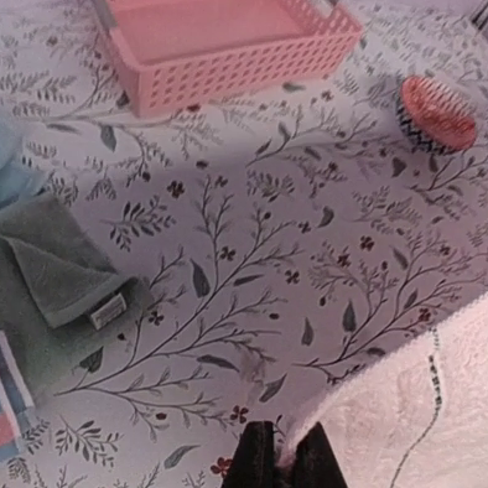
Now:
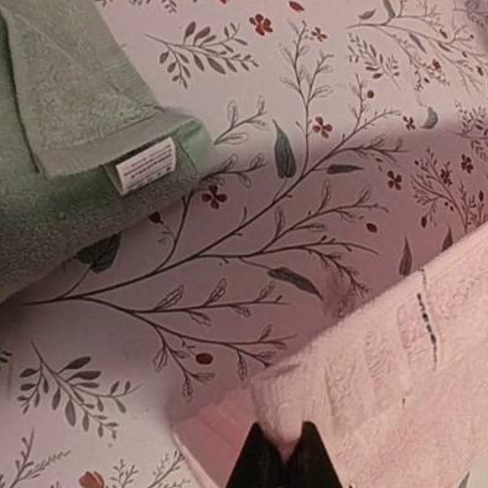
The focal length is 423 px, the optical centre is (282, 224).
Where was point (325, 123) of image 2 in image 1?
[229, 250]
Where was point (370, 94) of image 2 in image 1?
[267, 215]
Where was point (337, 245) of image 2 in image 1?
[246, 334]
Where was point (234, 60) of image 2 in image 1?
[159, 222]
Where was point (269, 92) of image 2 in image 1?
[185, 239]
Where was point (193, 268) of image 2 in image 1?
[148, 363]
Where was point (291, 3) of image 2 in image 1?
[198, 163]
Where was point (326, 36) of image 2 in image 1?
[227, 181]
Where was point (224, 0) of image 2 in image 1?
[148, 178]
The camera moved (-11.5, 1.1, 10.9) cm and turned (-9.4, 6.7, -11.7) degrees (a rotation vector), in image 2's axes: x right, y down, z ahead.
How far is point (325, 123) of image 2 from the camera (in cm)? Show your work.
Same point in image 1: (229, 250)
Lens distortion: small
Corrected for the turn = (229, 250) rotated by (9.4, -6.7, 11.7) degrees = (180, 164)
Parallax in x = 180 - 325 = -145 px
Pixels from centre = 180 - 282 = -102 px
Depth = (focal length · move right - pixels from centre · move ahead) / parallax = (423 · (-11.5) - (-102) · 10.9) / (-145) = (-4864.5 - (-1111.8)) / (-145) = -3752.7 / (-145) = 25.9 cm
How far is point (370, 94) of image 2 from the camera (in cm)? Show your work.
Same point in image 1: (267, 215)
Lens distortion: too large to triangulate
Depth ≈ 28.5 cm
